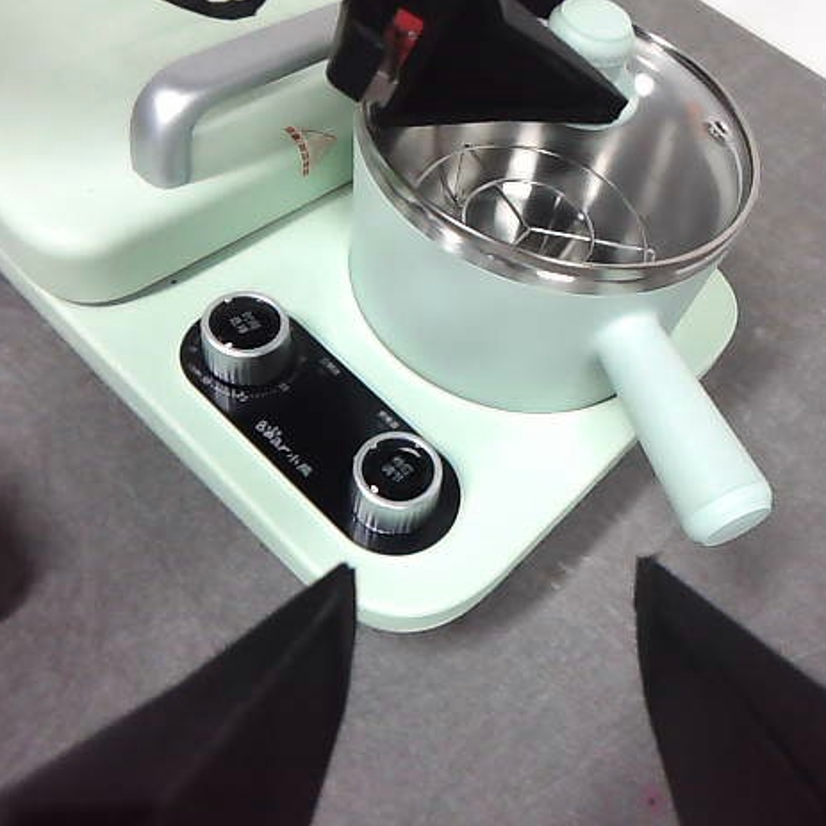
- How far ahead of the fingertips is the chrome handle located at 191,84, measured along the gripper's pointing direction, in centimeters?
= 22.5
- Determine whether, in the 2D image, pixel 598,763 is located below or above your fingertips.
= Below
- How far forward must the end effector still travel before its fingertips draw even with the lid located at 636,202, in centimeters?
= 25.5
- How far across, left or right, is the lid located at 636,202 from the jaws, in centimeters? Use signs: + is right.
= 6.2
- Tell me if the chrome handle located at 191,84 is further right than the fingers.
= No
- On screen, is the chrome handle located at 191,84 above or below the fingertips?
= Above
